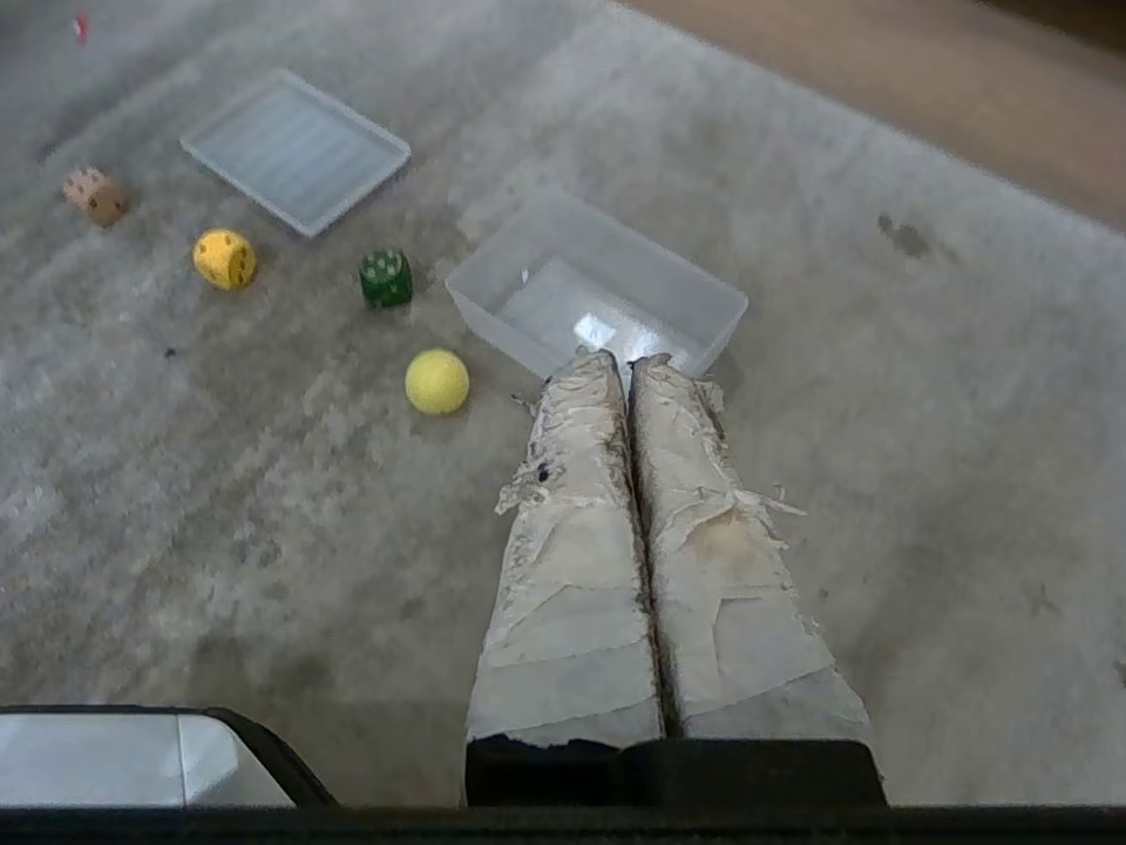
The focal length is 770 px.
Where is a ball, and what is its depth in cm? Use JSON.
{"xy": [439, 383], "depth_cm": 75.1}
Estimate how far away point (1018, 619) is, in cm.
68.1
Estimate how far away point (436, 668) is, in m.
0.679
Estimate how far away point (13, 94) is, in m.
1.079
